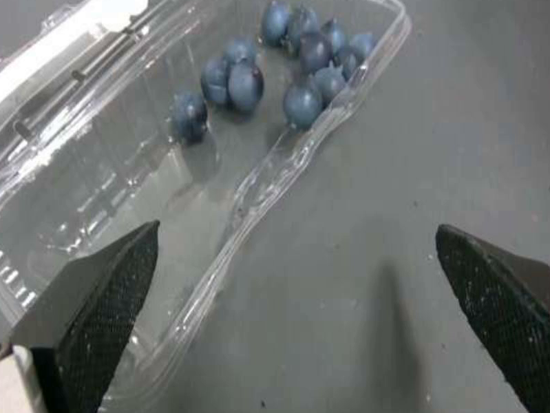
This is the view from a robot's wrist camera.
**Which of these two is further from the camera: the point at (429, 180), the point at (292, 336)?**
The point at (429, 180) sits farther back.

**Quick one: the container at (213, 175) or the point at (469, 385), which is farther out from the camera?**
The container at (213, 175) lies farther out.

**Guess how far the point at (399, 151) is from the lens. A rough figure will do.**
0.17m or so.

